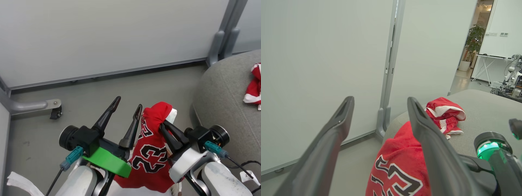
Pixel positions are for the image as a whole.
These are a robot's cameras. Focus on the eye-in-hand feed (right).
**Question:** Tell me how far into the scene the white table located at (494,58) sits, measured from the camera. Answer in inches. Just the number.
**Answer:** 130.5

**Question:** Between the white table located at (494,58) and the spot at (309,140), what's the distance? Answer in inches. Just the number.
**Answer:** 161.5

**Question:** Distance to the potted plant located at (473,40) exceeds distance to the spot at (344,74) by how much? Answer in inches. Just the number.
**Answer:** 129.0

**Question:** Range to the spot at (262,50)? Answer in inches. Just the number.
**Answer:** 14.1

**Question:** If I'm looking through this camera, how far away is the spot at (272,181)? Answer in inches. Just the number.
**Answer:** 20.5

